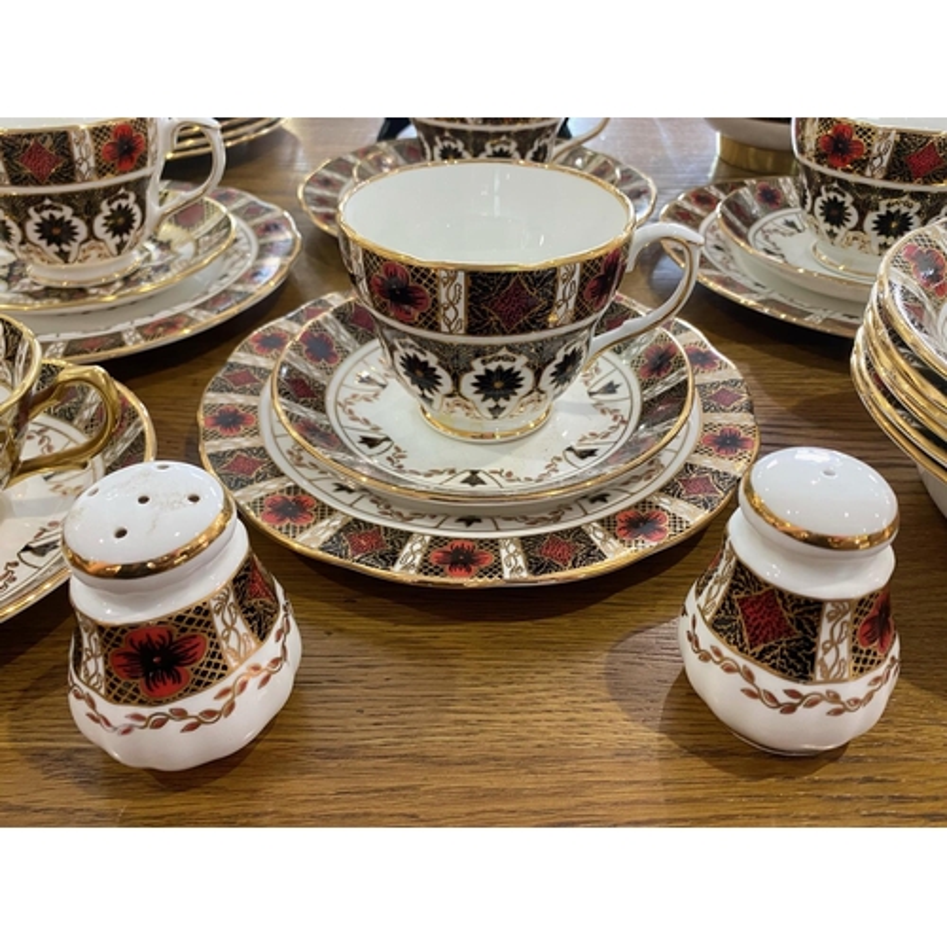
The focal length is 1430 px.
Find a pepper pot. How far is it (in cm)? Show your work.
Pixel: (173, 620)
Endpoints: (142, 464), (199, 764)
Apparent span = sqrt((199 - 142)^2 + (764 - 464)^2) = 305 px
Real span: about 7.3 cm
Distance = focal length * real span / apparent span = 1430 * 7.3 / 305 = 34.2 cm
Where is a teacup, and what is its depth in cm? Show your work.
Pixel: (495, 285)
Endpoints: (351, 277), (692, 285)
Apparent span = sqrt((692 - 351)^2 + (285 - 277)^2) = 341 px
Real span: about 10.2 cm
Distance = focal length * real span / apparent span = 1430 * 10.2 / 341 = 42.8 cm
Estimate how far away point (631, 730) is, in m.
0.369
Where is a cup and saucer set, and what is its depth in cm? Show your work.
Pixel: (480, 381)
Endpoints: (203, 396), (733, 370)
Apparent span = sqrt((733 - 203)^2 + (396 - 370)^2) = 531 px
Real span: about 15.9 cm
Distance = focal length * real span / apparent span = 1430 * 15.9 / 531 = 42.8 cm
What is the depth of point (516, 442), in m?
0.441
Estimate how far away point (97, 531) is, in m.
0.333
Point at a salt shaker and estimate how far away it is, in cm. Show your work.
Pixel: (800, 607)
Endpoints: (777, 750), (822, 451)
Apparent span = sqrt((822 - 777)^2 + (750 - 451)^2) = 302 px
Real span: about 7.3 cm
Distance = focal length * real span / apparent span = 1430 * 7.3 / 302 = 34.6 cm
